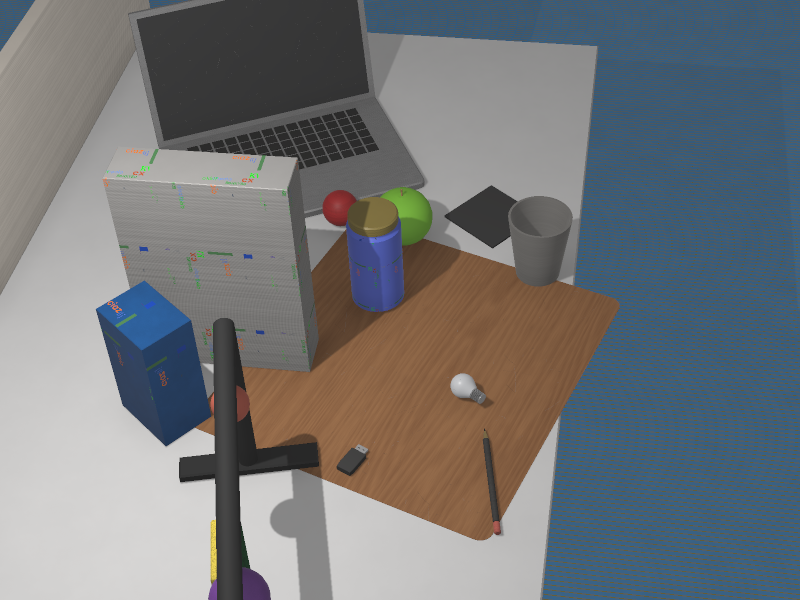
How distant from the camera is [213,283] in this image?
1.526 metres

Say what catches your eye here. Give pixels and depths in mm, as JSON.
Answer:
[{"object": "jar", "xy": [375, 254], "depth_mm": 1606}, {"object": "laptop", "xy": [273, 90], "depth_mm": 1948}]

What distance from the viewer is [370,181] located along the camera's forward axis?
73.16 inches

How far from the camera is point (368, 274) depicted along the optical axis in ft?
5.351

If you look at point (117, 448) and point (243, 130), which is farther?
point (243, 130)

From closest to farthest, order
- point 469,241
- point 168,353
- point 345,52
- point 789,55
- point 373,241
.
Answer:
1. point 168,353
2. point 373,241
3. point 469,241
4. point 345,52
5. point 789,55

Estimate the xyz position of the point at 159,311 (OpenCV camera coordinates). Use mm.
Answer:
(-270, 13, 1461)

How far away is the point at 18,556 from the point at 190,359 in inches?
11.22

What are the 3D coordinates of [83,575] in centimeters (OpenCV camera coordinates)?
(-34.3, 29.8, 140.9)

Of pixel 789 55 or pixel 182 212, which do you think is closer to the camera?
pixel 182 212

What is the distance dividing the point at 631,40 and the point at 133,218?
206.5 centimetres

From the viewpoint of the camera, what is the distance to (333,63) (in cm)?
195.8

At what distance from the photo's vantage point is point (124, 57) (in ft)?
6.935

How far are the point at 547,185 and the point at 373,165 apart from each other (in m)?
0.252

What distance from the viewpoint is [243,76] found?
1.921 metres

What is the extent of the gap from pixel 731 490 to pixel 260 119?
1.026 metres

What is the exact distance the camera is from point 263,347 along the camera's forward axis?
5.222ft

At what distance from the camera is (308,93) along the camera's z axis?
1.968 metres
